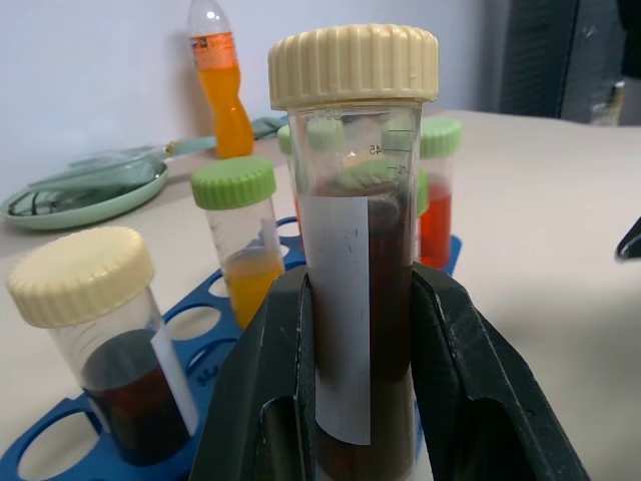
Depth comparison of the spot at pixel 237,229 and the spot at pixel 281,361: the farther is the spot at pixel 237,229.
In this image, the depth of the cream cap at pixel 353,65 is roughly 6.8 centimetres.
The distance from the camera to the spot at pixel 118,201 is 47.6 centimetres.
